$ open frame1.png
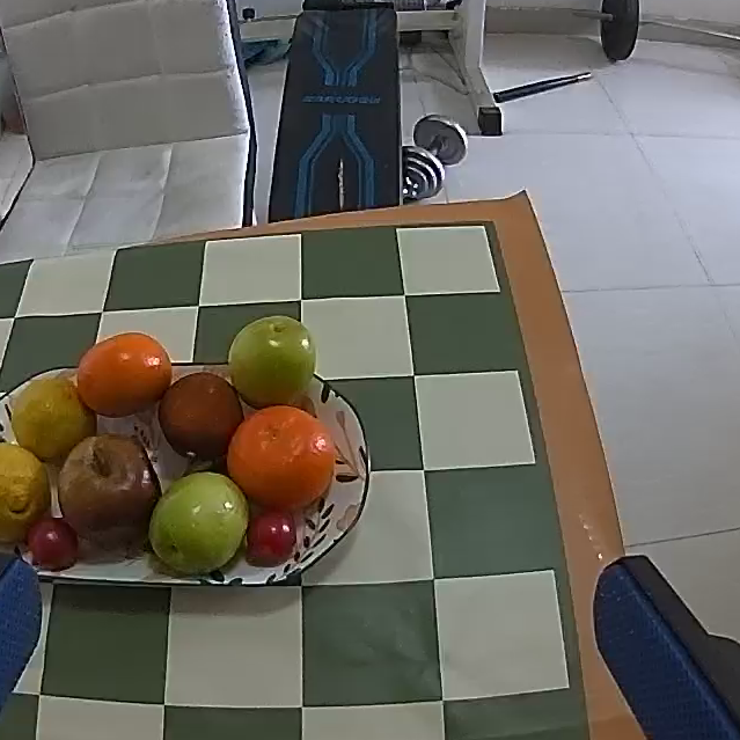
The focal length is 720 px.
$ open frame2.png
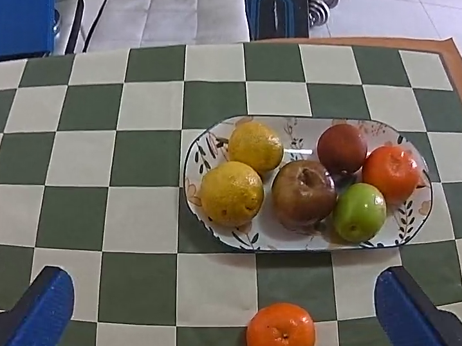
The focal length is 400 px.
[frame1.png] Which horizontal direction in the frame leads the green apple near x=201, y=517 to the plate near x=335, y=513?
right
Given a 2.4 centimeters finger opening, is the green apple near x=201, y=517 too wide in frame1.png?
yes
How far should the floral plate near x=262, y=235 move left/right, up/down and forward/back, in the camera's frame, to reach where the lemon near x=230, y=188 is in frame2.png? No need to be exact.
3 centimeters left, 5 centimeters up, 3 centimeters back
